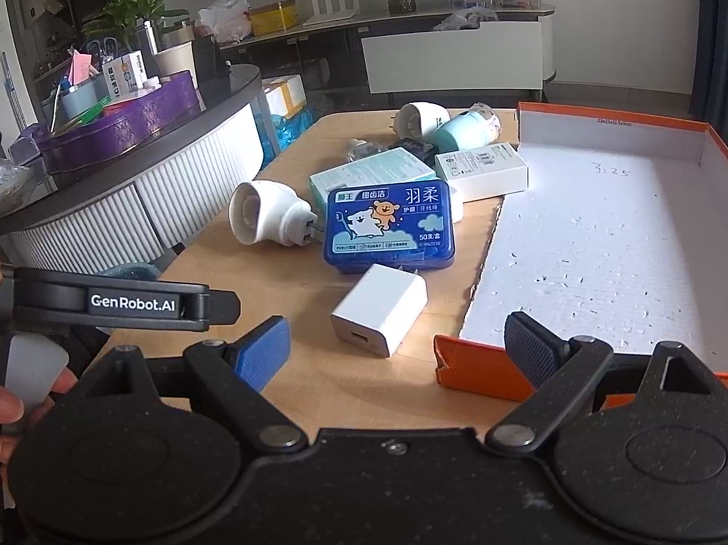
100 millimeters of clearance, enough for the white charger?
Yes.

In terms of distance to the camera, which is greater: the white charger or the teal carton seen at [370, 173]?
The teal carton.

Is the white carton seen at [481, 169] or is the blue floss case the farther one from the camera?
The white carton.

